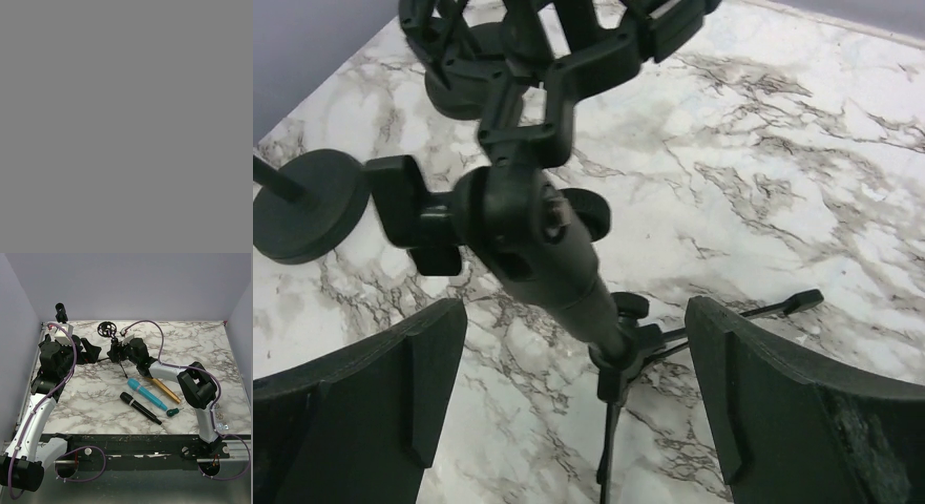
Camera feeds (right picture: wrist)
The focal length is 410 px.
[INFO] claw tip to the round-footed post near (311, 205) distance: 305 mm.
